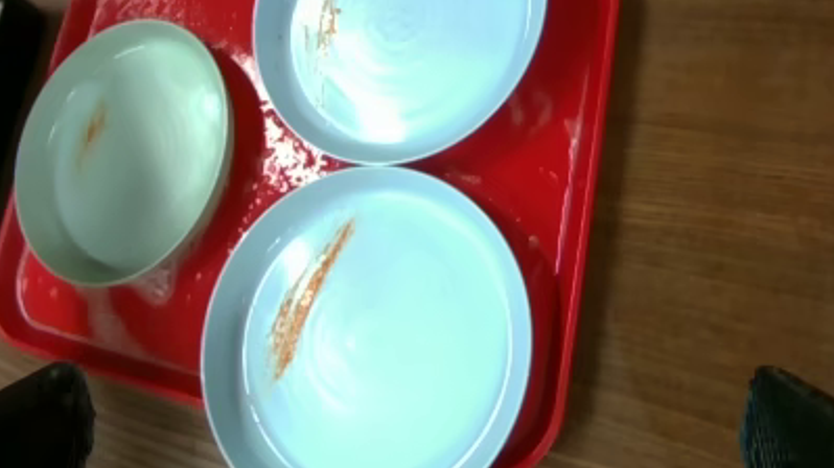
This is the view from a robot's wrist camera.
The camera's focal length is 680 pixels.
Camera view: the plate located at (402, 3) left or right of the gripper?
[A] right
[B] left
B
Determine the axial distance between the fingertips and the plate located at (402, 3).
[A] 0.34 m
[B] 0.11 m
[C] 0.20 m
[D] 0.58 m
A
